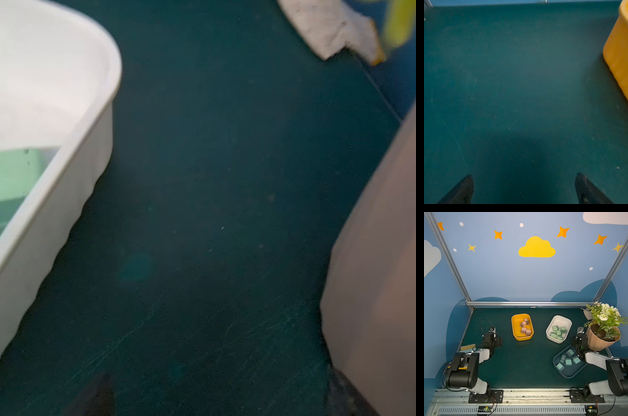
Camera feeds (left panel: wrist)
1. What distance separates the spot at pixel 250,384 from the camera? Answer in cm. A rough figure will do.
roughly 17 cm
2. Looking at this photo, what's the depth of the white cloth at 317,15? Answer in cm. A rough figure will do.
roughly 34 cm
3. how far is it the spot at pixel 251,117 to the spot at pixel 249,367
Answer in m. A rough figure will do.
roughly 0.18 m
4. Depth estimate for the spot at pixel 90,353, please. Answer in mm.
roughly 165 mm
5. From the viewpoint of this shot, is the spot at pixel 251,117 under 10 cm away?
no
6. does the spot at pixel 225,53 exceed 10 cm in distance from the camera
yes
